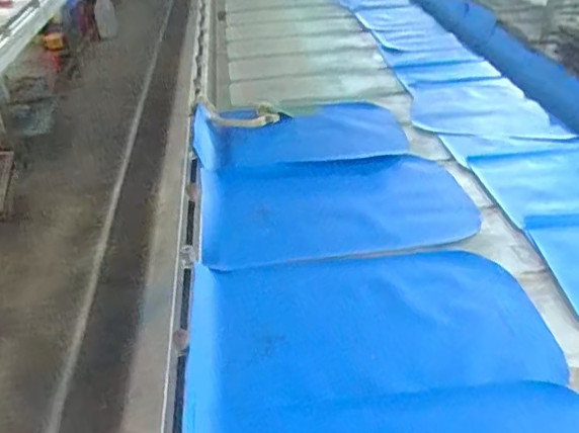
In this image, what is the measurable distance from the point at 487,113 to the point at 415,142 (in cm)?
32.4

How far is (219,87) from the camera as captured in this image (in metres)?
2.366

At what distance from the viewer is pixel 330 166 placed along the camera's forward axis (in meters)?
1.502

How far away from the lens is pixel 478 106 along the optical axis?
1.836 meters

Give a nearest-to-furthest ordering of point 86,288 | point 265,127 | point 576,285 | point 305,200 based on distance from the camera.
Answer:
point 576,285, point 305,200, point 265,127, point 86,288

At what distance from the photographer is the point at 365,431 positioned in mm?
848

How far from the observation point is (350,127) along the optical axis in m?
1.636

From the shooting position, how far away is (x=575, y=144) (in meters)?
1.591

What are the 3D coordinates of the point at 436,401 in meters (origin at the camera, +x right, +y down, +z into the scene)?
(0.220, 0.276, 0.872)

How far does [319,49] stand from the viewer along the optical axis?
2447 millimetres

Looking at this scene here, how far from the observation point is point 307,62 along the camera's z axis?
7.716ft

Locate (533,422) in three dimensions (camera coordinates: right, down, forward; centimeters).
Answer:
(34.6, 29.2, 82.7)

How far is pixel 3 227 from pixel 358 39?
5.679 feet

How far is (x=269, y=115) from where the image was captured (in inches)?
70.53

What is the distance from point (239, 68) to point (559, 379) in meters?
1.788

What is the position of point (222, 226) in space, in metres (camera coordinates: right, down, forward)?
(-0.147, 0.021, 1.274)

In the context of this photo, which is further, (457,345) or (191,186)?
(191,186)

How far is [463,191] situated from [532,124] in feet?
1.586

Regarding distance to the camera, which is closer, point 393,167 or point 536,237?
point 536,237

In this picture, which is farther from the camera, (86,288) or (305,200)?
(86,288)

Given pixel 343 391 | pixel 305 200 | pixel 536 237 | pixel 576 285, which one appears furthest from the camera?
pixel 305 200

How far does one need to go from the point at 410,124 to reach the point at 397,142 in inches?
6.11

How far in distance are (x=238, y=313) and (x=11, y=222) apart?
1834mm
